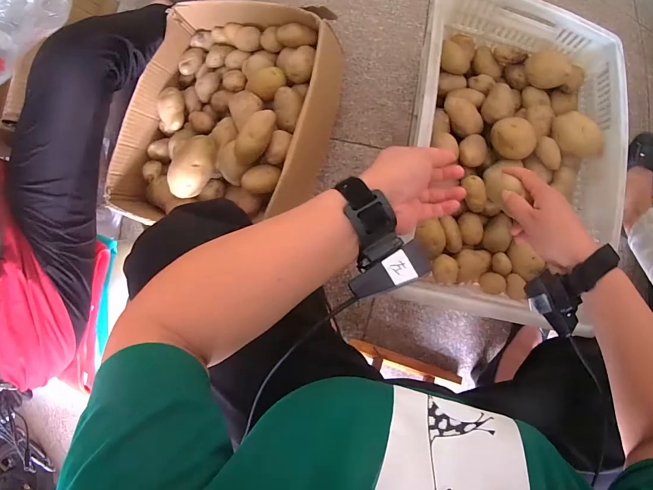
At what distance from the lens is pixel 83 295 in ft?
1.515

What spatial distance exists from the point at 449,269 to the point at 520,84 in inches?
14.41

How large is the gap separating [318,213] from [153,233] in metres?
0.172

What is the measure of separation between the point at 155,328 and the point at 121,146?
0.451m

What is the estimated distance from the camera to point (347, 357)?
16.56 inches

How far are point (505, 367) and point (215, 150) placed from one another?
61.8cm

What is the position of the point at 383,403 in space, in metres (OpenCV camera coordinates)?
(0.046, 0.122, 0.264)

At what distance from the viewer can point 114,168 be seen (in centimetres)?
55.2

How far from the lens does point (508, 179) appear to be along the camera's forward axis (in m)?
0.383

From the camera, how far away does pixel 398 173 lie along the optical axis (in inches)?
11.72

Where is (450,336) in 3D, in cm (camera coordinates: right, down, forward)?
(25.2, 18.0, 68.7)

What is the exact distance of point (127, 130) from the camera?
0.548 m

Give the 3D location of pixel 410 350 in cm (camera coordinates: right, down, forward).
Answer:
(16.9, 20.7, 69.4)

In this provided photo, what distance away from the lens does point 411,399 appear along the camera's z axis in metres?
0.276

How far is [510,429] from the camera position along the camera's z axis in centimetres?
25.3

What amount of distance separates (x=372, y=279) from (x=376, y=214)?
54 mm

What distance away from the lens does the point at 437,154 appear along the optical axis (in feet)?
1.081
